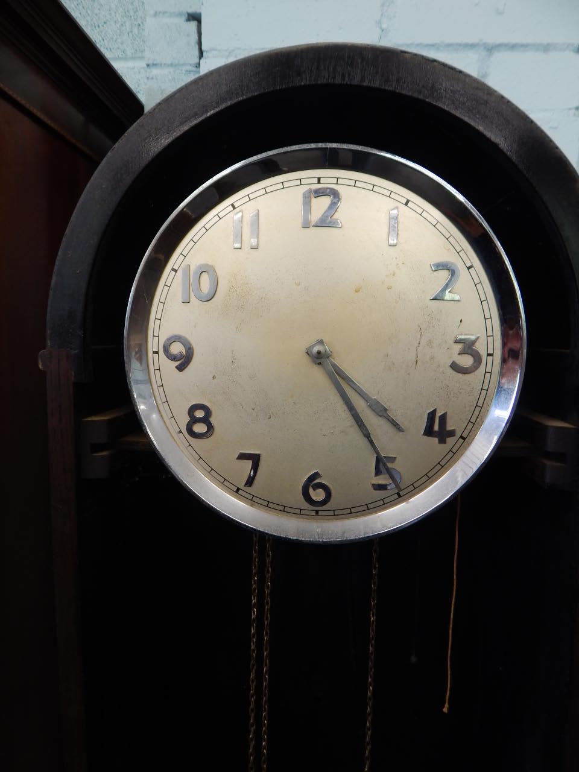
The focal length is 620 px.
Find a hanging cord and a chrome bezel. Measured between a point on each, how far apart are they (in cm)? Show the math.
Hanging cord: pixel (452, 604), depth ≈ 53.7 cm
Chrome bezel: pixel (470, 236), depth ≈ 42.0 cm
Offset across the image ≈ 29.0 cm
Depth offset = 53.7 - 42.0 = 11.7 cm
Straight-line distance = √(offset across the image² + depth offset²) = √(29.0² + 11.7²) = 31.3 cm
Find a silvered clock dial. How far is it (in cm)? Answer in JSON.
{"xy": [325, 342], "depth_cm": 42.8}
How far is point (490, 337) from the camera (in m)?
0.421
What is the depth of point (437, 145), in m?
0.476
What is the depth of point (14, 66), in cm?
45.6
